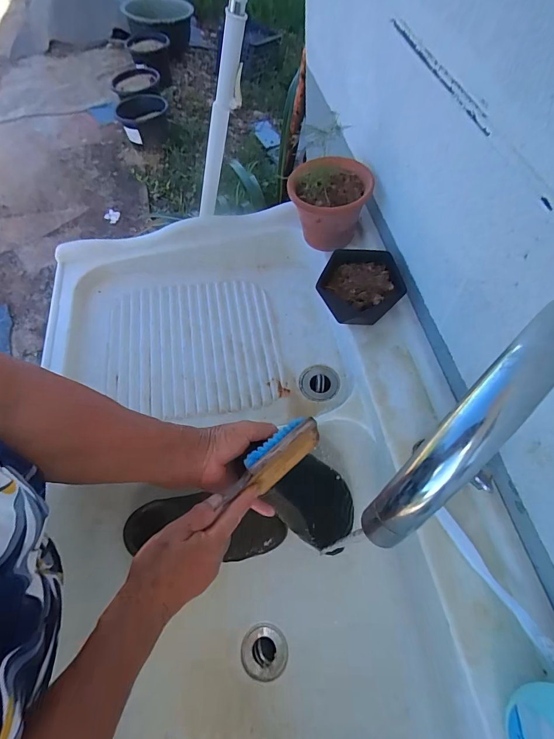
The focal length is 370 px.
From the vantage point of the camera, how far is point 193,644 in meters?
0.54

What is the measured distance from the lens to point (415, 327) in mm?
531

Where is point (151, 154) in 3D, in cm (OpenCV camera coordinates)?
(-76.8, -131.9, 227.5)

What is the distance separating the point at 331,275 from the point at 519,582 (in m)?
0.43

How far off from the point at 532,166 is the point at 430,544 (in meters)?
0.39

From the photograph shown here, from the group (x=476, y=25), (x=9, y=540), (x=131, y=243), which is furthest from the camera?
(x=131, y=243)

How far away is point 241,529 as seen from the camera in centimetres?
56.6

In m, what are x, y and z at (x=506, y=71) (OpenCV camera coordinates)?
(0.178, -0.231, 0.288)

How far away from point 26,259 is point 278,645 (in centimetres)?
216.8

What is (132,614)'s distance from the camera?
0.30m

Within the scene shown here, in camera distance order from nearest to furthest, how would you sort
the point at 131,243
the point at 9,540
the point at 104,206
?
the point at 9,540 → the point at 131,243 → the point at 104,206

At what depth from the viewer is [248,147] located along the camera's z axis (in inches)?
87.23

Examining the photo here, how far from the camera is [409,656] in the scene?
513mm

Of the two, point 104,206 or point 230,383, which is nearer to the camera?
point 230,383

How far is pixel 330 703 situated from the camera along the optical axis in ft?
1.68

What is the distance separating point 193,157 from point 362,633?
2.45 m

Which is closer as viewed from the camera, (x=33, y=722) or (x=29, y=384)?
(x=33, y=722)

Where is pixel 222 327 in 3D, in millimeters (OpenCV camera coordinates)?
(-98, -77, 674)

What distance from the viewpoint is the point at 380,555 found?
1.839 ft

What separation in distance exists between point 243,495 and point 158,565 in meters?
0.10

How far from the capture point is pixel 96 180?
218.6 cm

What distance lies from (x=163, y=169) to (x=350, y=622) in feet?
8.04

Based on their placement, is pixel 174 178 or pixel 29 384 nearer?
pixel 29 384
